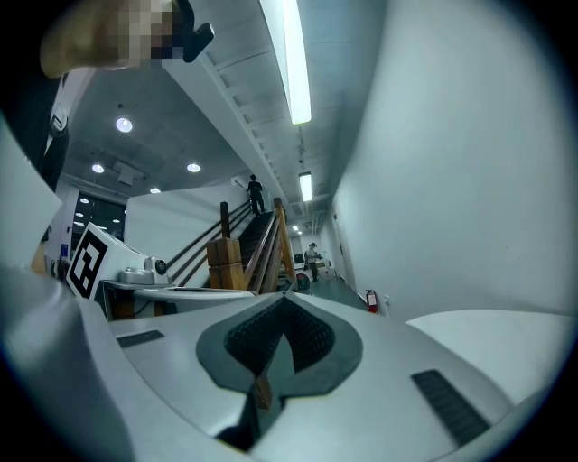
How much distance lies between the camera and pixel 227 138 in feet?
4.08

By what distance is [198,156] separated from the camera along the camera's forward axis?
175.82 inches

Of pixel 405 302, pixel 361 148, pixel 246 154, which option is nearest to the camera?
pixel 405 302

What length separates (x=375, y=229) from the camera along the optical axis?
138.7cm

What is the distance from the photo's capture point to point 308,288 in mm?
3922

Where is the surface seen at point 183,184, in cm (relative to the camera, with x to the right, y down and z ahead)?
(-515.9, -216.6, 559.2)

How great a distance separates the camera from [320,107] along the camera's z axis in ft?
4.09

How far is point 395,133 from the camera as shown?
0.67 meters

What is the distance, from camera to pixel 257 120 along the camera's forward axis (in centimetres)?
131.3

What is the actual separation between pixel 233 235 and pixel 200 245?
1292mm

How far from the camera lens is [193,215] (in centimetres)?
231.7

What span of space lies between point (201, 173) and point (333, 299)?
7.08 metres

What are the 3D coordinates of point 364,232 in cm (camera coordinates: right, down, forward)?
(104.2, 5.6, 172.2)

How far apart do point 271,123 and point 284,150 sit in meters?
0.54

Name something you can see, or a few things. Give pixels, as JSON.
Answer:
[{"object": "hall", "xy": [313, 262]}]

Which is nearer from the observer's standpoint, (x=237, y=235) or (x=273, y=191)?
(x=273, y=191)

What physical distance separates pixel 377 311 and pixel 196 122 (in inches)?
241.00

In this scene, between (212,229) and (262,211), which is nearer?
(212,229)
